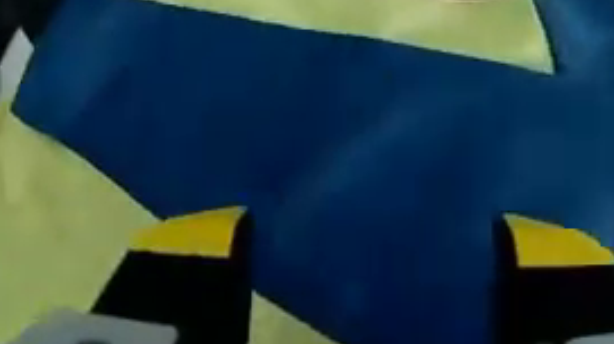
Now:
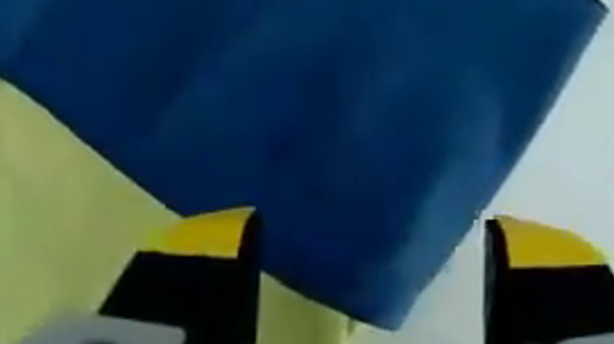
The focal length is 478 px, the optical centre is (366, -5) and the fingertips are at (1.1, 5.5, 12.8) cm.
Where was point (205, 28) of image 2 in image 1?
[312, 118]
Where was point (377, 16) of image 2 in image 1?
[500, 119]
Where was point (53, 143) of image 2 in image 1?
[124, 222]
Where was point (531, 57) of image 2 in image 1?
out of view
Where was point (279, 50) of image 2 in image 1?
[399, 150]
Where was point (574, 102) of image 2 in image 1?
out of view
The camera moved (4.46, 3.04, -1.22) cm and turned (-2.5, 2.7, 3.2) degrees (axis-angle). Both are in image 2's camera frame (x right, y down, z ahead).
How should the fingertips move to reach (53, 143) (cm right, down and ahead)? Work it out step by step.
Same point in image 1: (124, 222)
Lens distortion: too large to triangulate
Depth ≈ 19.3 cm
Right of the camera ≈ -15.7 cm
Down from the camera ≈ 7.4 cm
From the fingertips = (right, down, depth) − fingertips = (-15.7, 7.4, 19.3) − (1.1, 5.5, 12.8) = (-16.8, 1.9, 6.5) cm
Would closing now pinch that exact spot? no
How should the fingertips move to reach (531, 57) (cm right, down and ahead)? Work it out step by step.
Same point in image 1: out of view, so can't triangulate
Depth ≈ 18.5 cm
Right of the camera ≈ 6.7 cm
Down from the camera ≈ 2.5 cm
From the fingertips = (right, down, depth) − fingertips = (6.7, 2.5, 18.5) − (1.1, 5.5, 12.8) = (5.6, -3.0, 5.7) cm
Would closing now pinch that exact spot? no
